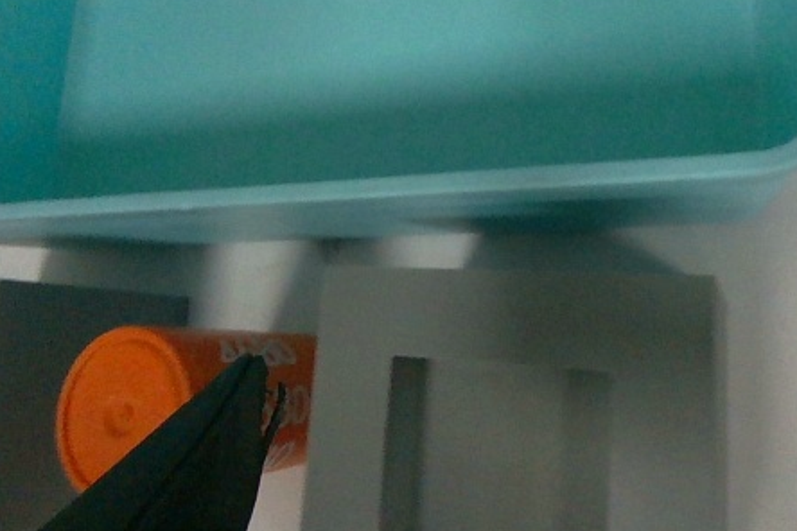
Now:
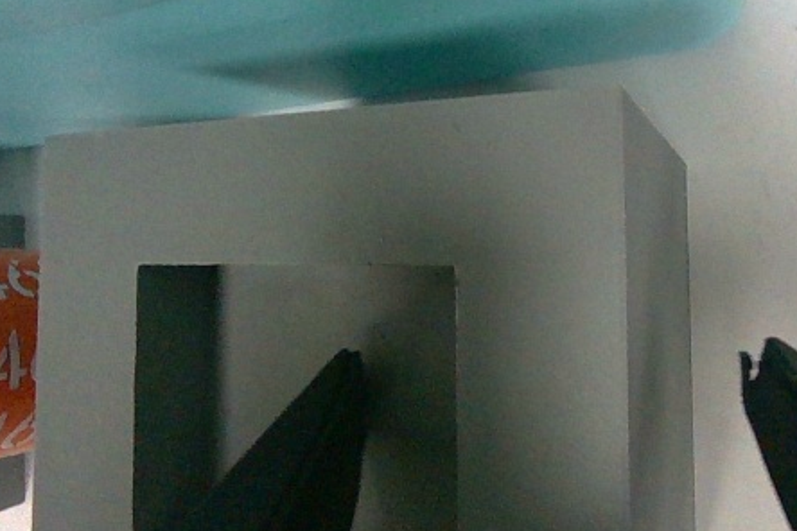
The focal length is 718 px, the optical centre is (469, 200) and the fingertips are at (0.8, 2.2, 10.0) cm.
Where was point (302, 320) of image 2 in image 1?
[487, 398]
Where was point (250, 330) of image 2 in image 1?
[448, 402]
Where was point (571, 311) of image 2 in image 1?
[686, 406]
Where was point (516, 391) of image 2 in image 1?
[651, 453]
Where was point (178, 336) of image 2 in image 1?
[406, 403]
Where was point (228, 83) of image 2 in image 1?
[407, 225]
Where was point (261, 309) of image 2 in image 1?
[457, 388]
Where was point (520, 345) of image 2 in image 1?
[654, 425]
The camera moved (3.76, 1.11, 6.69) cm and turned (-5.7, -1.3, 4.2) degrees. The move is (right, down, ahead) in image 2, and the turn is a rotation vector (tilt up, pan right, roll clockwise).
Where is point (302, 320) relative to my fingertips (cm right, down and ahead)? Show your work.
Match in image 1: (487, 398)
Lens distortion: small
With the camera's turn undone = (487, 398) rotated by (5.7, 1.3, -4.2) degrees = (514, 321)
Parallax in x = 514 - 302 = 212 px
Pixels from centre = 514 - 469 = 45 px
Depth = (focal length * move right - pixels from centre * move ahead) / parallax = (718 * 3.76 - 45 * 6.69) / 212 = (2699.68 - 301.05) / 212 = 2398.63 / 212 = 11.3 cm
Right of the camera = (x - centre x) * depth / focal length = (302 - 469) * 11.3 / 718 = -2.6 cm
Down from the camera = (y - centre y) * depth / focal length = (320 - 200) * 11.3 / 718 = 1.9 cm
From the fingertips = (right, down, depth) - fingertips = (-2.6, 1.9, 11.3) - (0.8, 2.2, 10.0) = (-3.4, -0.3, 1.3) cm
Between the fingers? maybe
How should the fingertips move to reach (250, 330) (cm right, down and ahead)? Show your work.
Match in image 1: (448, 402)
Lens distortion: small
With the camera's turn undone = (448, 402) rotated by (5.7, 1.3, -4.2) degrees = (477, 327)
Parallax in x = 477 - 250 = 227 px
Pixels from centre = 477 - 469 = 8 px
Depth = (focal length * move right - pixels from centre * move ahead) / parallax = (718 * 3.76 - 8 * 6.69) / 227 = (2699.68 - 53.52) / 227 = 2646.16 / 227 = 11.7 cm
Right of the camera = (x - centre x) * depth / focal length = (250 - 469) * 11.7 / 718 = -3.6 cm
Down from the camera = (y - centre y) * depth / focal length = (330 - 200) * 11.7 / 718 = 2.1 cm
From the fingertips = (right, down, depth) - fingertips = (-3.6, 2.1, 11.7) - (0.8, 2.2, 10.0) = (-4.4, -0.1, 1.7) cm
Between the fingers? maybe
